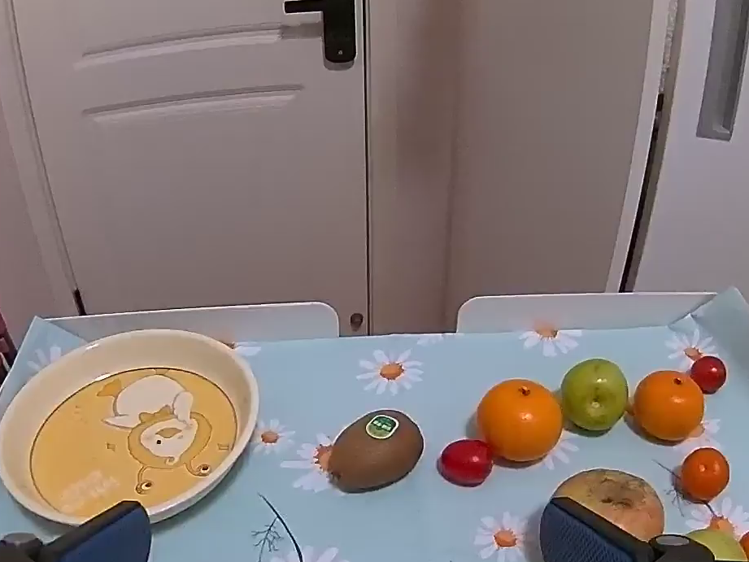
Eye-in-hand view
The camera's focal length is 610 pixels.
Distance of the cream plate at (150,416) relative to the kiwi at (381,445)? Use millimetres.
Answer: About 187 mm.
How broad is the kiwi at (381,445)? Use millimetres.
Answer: About 65 mm.
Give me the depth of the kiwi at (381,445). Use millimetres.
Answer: About 391 mm.
